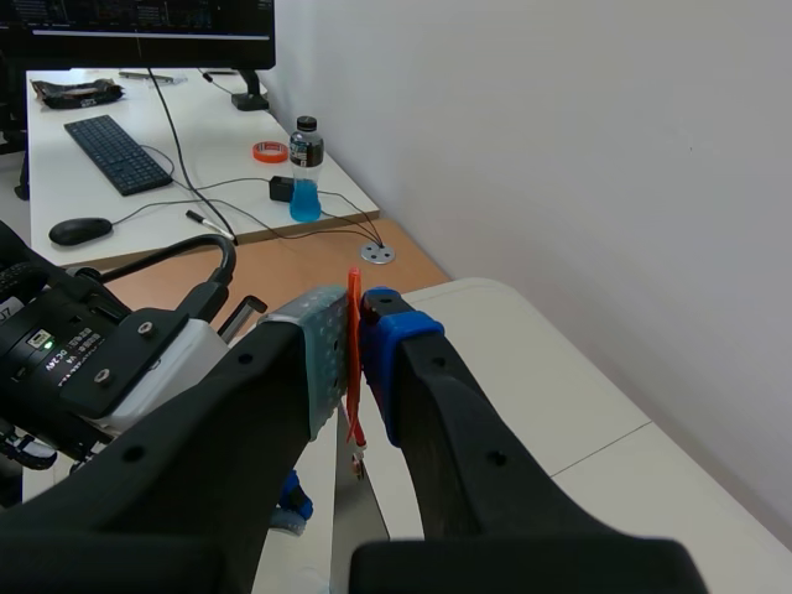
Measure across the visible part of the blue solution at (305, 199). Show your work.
Physical size ≈ 9.1 cm
Edge pixels: (305, 180), (305, 222)
Size in pixels = 222 - 180 = 42 px
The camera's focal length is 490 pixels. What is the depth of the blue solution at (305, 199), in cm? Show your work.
Depth = focal length × physical size / size in pixels = 490 × 9.1 / 42 = 106.2 cm
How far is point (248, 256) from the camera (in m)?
0.96
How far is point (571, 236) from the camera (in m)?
0.71
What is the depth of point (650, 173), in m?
0.59
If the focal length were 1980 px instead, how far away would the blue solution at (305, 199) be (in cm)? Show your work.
Depth = focal length × physical size / size in pixels = 1980 × 9.1 / 42 = 429.0 cm
